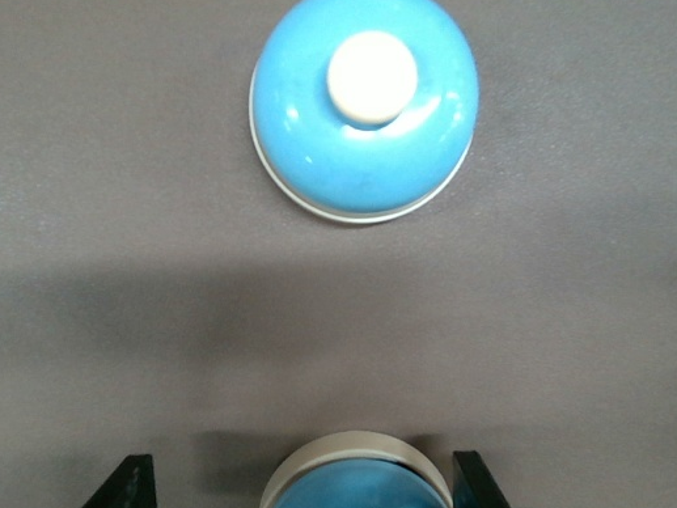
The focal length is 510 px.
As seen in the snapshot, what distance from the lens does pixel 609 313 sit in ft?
0.506

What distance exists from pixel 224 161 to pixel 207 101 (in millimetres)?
18

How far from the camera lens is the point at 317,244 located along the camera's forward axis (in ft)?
0.504

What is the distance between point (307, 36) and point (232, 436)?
0.385ft

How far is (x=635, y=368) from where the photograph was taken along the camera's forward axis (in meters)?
0.155

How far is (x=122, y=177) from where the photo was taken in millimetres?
152

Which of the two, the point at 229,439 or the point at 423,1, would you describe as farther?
the point at 229,439

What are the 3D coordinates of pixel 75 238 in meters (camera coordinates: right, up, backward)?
(-0.080, 0.005, -0.153)

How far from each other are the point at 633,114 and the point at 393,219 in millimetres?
77

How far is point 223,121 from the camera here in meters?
0.152

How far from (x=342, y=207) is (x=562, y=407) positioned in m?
0.095

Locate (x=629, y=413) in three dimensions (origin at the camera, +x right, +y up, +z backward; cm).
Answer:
(9.1, -5.0, -15.6)

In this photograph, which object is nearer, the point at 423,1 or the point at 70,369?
the point at 423,1

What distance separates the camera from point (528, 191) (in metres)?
0.152

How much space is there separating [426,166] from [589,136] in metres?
0.061

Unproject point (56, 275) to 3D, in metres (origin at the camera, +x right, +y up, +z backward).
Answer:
(-0.086, -0.007, -0.154)

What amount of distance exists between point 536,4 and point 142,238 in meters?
0.135

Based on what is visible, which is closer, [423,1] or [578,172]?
[423,1]

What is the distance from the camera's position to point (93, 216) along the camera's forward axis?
15.3cm

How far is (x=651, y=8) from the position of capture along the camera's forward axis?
0.489 feet

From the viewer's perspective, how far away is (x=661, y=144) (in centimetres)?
15.1
